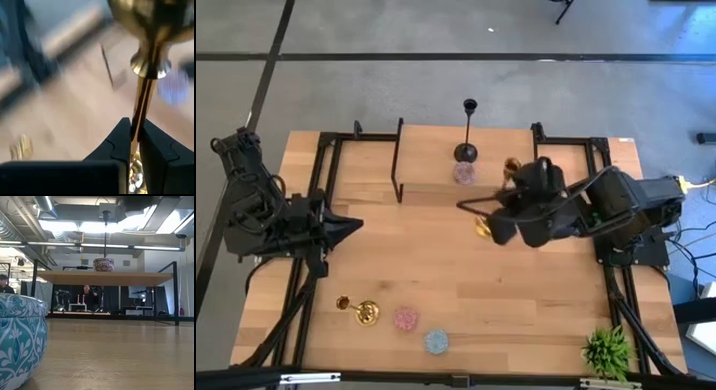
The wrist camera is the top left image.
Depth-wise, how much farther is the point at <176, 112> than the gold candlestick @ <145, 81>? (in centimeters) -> 41.2 centimetres
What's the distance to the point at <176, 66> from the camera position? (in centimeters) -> 39.2 centimetres
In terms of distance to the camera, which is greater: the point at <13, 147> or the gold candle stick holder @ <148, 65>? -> the point at <13, 147>
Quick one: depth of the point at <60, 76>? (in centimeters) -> 67.6 centimetres
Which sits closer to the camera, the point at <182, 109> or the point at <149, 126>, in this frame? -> the point at <149, 126>
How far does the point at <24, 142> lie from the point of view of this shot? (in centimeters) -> 57.6 centimetres
